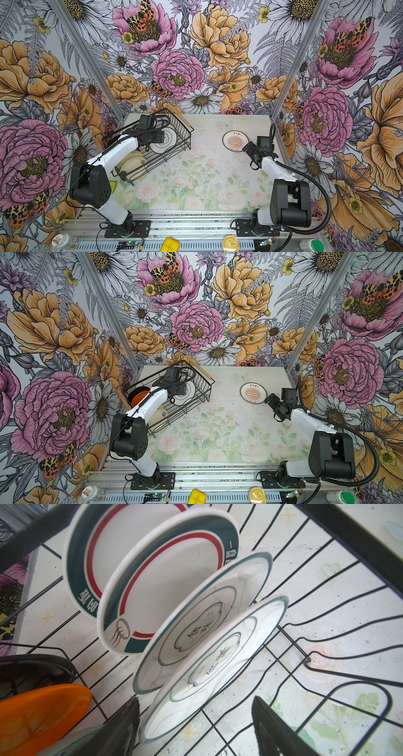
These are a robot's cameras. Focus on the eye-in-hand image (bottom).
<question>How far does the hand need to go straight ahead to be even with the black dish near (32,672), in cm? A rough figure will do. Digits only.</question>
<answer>7</answer>
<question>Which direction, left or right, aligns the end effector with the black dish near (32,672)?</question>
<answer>left</answer>
